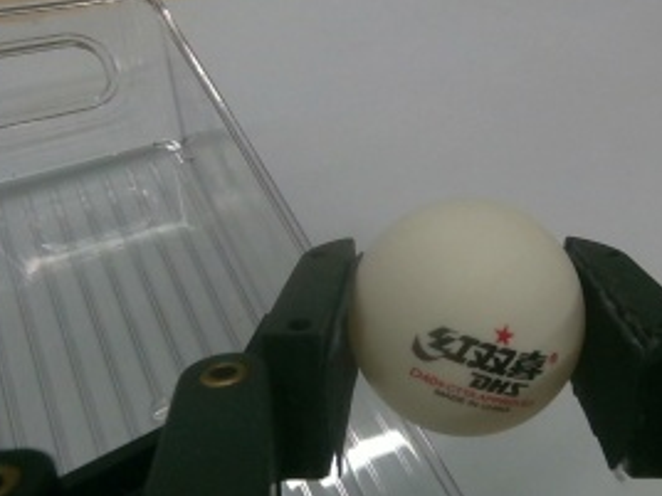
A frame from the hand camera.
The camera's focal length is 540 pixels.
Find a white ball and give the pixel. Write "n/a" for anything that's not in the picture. (x=468, y=319)
